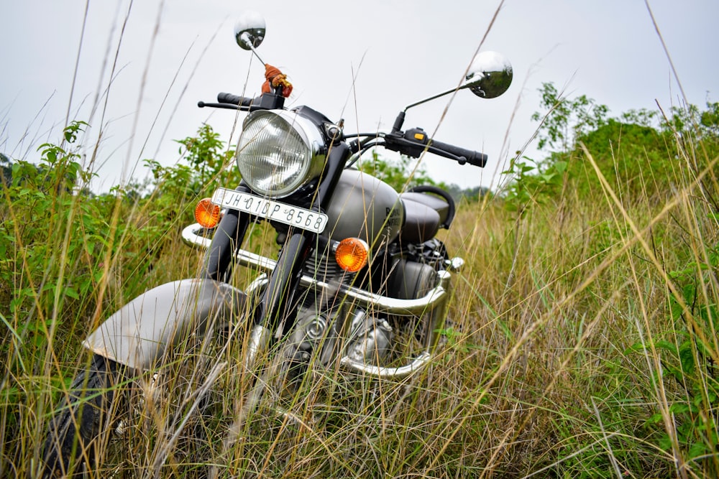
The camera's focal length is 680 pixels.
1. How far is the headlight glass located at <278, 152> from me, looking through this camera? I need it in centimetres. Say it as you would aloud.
One hundred thirty-three centimetres.
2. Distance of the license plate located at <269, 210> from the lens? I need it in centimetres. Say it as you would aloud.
One hundred thirty-four centimetres.
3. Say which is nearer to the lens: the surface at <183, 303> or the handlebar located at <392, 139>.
The surface at <183, 303>.
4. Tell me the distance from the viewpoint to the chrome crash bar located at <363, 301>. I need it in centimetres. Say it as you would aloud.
One hundred forty-one centimetres.
